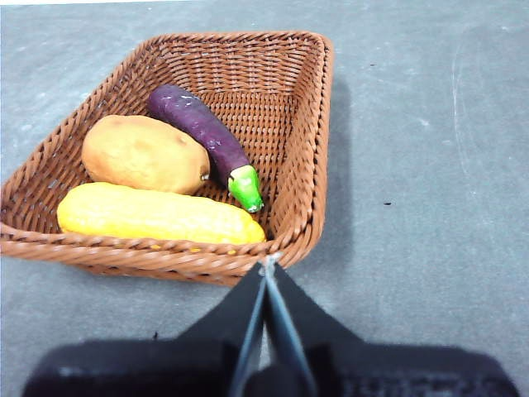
range to the potato (centimeters) = 24
the eggplant z distance from camera (centimeters) = 28
the corn cob depth (centimeters) = 22
the basket range from camera (centimeters) = 22
